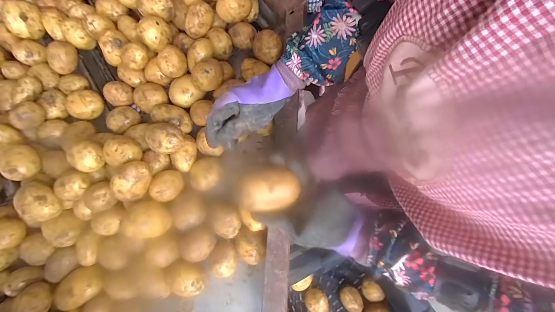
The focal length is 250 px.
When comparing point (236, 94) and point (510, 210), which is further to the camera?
point (236, 94)

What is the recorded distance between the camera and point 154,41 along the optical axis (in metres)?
0.48

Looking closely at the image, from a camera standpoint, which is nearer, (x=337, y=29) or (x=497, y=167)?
(x=497, y=167)

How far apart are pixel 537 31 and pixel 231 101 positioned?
278 millimetres

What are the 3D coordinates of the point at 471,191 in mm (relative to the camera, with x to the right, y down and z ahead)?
(123, 23, 157)

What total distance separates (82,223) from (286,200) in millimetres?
404

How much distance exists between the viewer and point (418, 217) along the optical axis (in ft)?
0.71

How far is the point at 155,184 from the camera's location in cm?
41.8

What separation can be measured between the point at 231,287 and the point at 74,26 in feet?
2.01

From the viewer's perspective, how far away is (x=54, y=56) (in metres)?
0.50

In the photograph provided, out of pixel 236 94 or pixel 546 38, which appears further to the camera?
pixel 236 94

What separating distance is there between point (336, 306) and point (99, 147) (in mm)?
747

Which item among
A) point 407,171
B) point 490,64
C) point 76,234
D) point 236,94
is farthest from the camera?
point 76,234

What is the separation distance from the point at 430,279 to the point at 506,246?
11.2 cm

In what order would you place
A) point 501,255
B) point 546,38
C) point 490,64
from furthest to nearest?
1. point 501,255
2. point 490,64
3. point 546,38

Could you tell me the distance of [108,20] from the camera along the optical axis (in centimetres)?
53.0

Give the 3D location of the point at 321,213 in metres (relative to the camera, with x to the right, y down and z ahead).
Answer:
(0.053, 0.069, 0.299)

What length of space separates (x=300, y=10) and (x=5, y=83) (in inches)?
24.48

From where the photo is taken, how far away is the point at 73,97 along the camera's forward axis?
0.50 meters

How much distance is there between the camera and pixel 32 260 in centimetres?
43.2

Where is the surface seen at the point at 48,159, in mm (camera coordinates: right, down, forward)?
(-427, 6, 462)

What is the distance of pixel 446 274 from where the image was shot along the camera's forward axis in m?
0.24

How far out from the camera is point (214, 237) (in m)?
0.42
